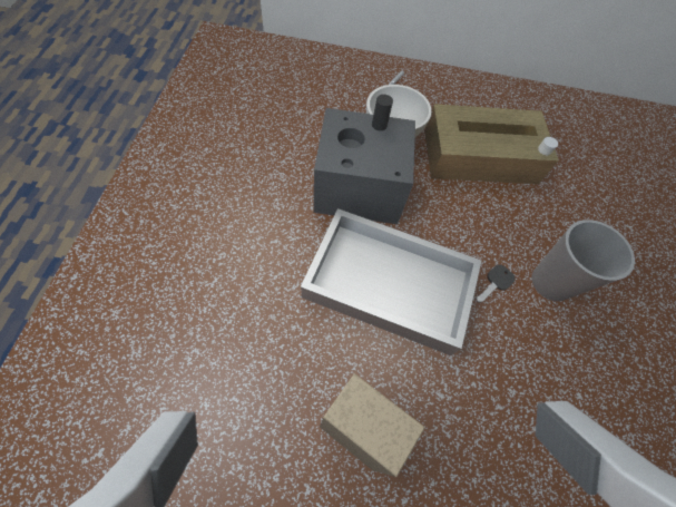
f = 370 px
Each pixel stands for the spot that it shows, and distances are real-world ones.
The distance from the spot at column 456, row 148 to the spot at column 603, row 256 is 19.6 cm.
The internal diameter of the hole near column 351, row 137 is 3.0 cm.
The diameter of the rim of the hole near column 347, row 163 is 1.3 cm.
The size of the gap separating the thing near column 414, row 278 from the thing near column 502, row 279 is 1.2 cm.
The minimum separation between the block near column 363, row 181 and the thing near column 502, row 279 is 11.7 cm.
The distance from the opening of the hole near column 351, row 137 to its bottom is 1.6 cm.
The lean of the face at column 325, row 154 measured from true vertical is 90°.
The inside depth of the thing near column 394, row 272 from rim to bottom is 2.2 cm.
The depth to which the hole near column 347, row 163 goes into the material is 0.6 cm.
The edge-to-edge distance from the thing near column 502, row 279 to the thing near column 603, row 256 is 2.1 cm.
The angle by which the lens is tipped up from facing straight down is 29°.
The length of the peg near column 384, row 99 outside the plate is 3.3 cm.
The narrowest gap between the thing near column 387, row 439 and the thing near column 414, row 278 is 7.5 cm.
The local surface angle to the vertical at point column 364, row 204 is 0°.
